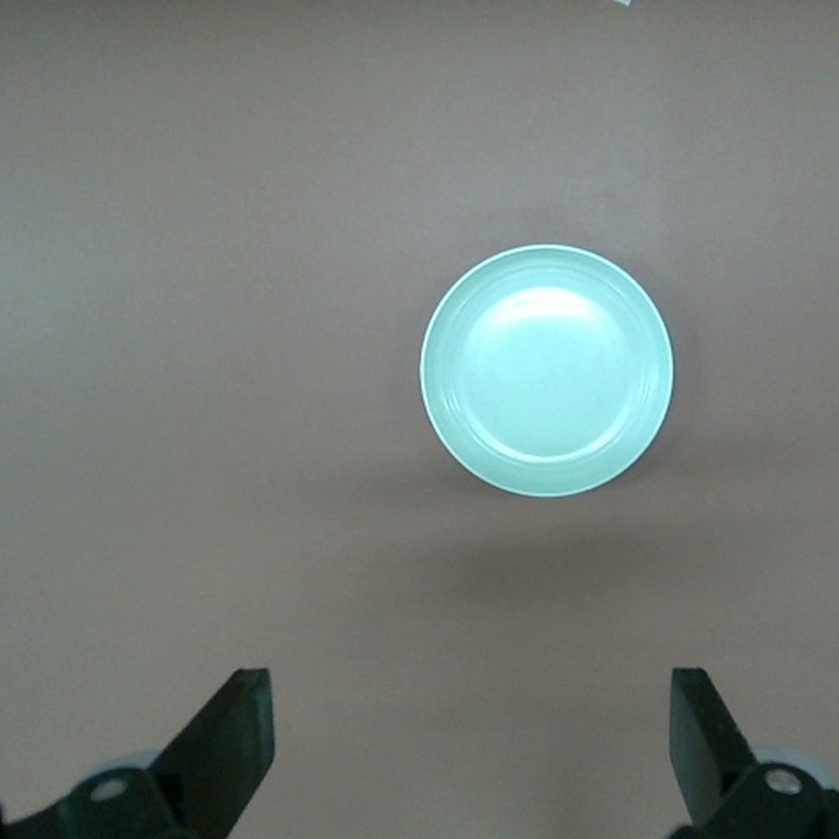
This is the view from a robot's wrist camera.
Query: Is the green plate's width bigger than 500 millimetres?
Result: no
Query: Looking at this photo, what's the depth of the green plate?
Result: 549 millimetres
